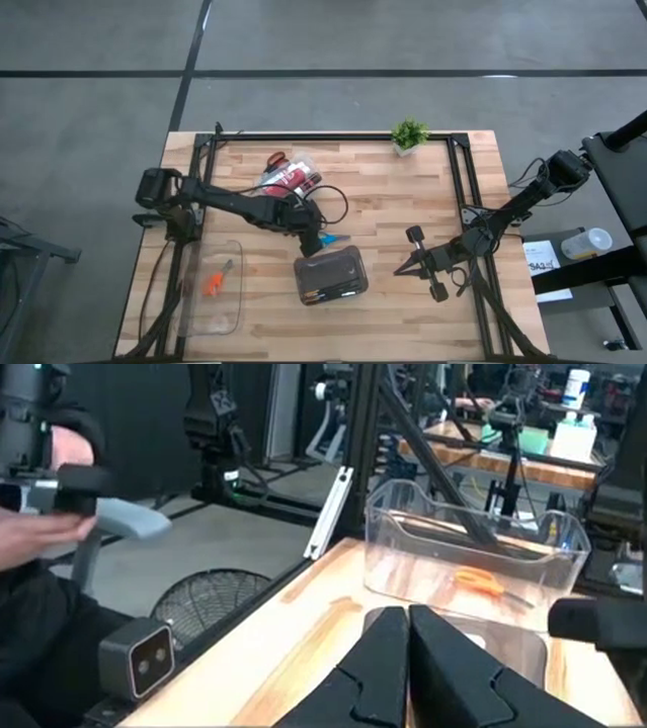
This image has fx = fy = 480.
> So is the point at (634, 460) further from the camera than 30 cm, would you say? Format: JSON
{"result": true}
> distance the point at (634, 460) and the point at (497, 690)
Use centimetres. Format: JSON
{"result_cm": 60.8}
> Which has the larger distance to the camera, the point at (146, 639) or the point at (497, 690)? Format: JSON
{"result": "point at (146, 639)"}
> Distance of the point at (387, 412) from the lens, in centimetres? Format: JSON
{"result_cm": 68.0}
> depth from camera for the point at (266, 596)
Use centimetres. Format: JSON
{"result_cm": 54.5}
